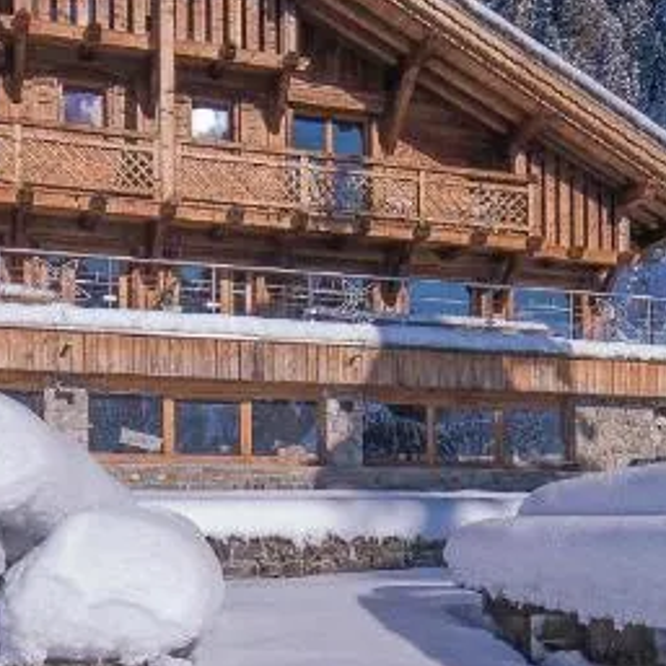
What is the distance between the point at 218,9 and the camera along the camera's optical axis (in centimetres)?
1777

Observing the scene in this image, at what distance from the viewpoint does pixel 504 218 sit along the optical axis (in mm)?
18219

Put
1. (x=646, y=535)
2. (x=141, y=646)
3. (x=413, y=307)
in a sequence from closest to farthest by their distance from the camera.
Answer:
(x=141, y=646) < (x=646, y=535) < (x=413, y=307)

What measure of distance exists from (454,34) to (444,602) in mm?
10164

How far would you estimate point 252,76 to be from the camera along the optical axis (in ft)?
59.2

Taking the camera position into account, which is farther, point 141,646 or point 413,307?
point 413,307

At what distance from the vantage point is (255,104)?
715 inches

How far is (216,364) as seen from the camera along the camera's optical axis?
46.1 ft

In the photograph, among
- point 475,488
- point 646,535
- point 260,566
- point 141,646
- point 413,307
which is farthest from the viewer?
point 413,307

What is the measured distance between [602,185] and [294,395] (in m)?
7.55

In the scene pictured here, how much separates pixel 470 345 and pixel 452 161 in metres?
5.00

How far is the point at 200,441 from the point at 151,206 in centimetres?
360

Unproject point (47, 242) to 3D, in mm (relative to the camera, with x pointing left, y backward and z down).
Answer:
(4120, -16844, -1318)

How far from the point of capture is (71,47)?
16977mm

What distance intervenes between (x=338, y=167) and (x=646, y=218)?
579 cm

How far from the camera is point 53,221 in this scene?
55.0 feet

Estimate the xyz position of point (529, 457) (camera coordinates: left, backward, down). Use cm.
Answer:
(-280, -1639, 176)

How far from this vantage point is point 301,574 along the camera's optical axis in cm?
1261

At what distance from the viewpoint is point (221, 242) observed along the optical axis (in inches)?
695

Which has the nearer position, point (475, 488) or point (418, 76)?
point (475, 488)

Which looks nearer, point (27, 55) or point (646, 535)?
point (646, 535)

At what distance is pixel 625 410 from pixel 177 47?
8.45 meters

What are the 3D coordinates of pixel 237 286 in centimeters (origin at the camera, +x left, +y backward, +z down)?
(146, -1767, -72)
